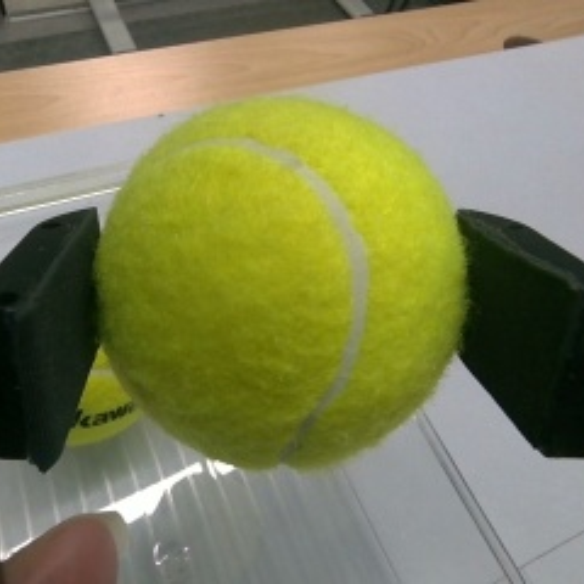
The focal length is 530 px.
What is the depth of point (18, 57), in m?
1.454
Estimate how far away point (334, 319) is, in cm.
8.1
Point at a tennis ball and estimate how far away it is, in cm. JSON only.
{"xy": [281, 268], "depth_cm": 8.0}
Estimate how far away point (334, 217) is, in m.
0.081
